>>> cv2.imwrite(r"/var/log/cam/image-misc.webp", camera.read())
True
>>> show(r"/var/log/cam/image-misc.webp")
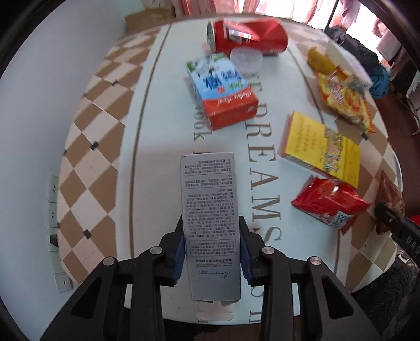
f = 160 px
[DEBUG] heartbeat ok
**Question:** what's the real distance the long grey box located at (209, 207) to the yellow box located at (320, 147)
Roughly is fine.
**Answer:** 0.14 metres

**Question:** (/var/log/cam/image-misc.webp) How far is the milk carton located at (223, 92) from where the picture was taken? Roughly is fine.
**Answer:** 0.14 metres

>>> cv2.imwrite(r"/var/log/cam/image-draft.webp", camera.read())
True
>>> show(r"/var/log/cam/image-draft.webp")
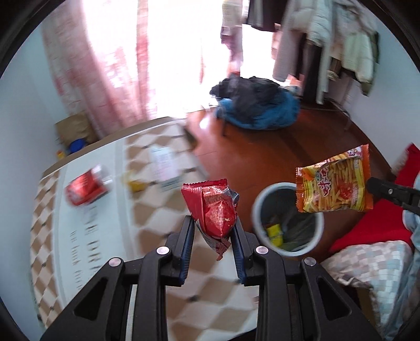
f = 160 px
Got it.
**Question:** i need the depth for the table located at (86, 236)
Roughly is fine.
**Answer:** 0.25 metres

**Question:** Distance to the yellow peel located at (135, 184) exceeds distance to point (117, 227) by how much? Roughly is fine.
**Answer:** 0.04 metres

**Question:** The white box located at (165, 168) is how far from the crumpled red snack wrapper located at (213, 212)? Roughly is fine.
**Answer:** 0.23 metres

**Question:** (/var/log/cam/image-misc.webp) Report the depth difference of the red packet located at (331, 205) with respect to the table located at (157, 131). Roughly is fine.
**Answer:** -0.05 metres

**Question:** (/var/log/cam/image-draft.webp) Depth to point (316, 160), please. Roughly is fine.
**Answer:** 0.93 metres

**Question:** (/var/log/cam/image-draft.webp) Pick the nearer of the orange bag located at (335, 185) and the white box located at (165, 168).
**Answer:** the orange bag

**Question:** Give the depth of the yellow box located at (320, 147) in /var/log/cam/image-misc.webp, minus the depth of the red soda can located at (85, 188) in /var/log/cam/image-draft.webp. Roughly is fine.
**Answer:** -0.12 metres

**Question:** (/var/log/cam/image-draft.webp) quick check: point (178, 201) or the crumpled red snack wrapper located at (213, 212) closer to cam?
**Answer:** the crumpled red snack wrapper located at (213, 212)

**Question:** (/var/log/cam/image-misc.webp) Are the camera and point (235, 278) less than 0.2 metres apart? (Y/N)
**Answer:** Y

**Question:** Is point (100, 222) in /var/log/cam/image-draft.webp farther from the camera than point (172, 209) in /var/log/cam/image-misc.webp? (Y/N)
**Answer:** Y

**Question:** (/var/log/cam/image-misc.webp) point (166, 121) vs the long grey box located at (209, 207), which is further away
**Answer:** point (166, 121)

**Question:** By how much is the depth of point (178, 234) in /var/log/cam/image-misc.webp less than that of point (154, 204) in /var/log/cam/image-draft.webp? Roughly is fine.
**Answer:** 0.21 metres

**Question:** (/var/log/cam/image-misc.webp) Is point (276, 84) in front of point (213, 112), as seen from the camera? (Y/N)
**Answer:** N

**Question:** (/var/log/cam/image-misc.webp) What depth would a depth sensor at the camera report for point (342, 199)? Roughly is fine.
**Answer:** 0.12 metres

